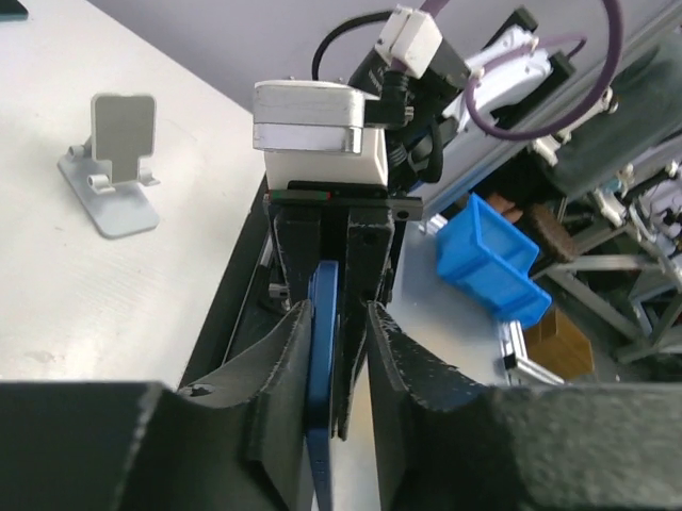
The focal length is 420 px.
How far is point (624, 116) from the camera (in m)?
1.771
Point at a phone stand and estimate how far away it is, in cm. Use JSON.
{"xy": [126, 213], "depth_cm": 46.0}
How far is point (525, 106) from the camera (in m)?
0.467
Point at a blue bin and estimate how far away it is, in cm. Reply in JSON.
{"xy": [486, 258], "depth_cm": 74.9}
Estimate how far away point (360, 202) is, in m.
0.209
